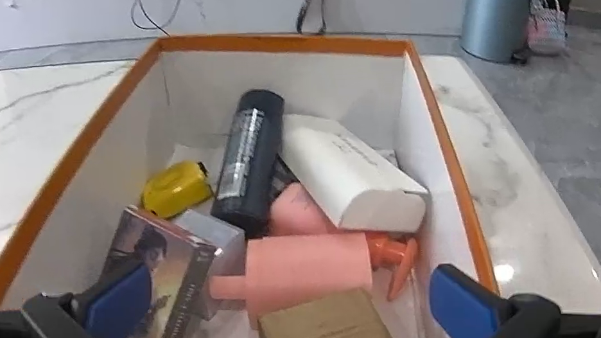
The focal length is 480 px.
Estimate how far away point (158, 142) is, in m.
0.393
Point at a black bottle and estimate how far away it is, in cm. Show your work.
Position in the image: (254, 141)
Endpoints: (224, 157), (273, 168)
Size in the image = sqrt((273 - 224)^2 + (168 - 157)^2) = 50 px
Actual size: about 3.6 cm
Depth = focal length * actual size / size in the image = 480 * 3.6 / 50 = 34.6 cm
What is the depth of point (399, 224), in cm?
28.8
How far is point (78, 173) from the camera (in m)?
0.256
